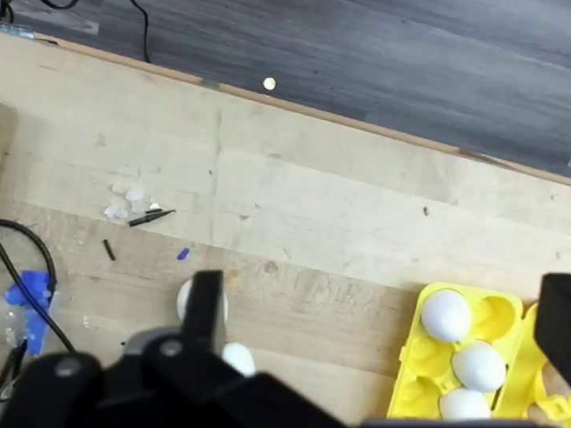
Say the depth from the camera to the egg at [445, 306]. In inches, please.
20.6 inches

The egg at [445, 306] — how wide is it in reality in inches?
1.8 inches

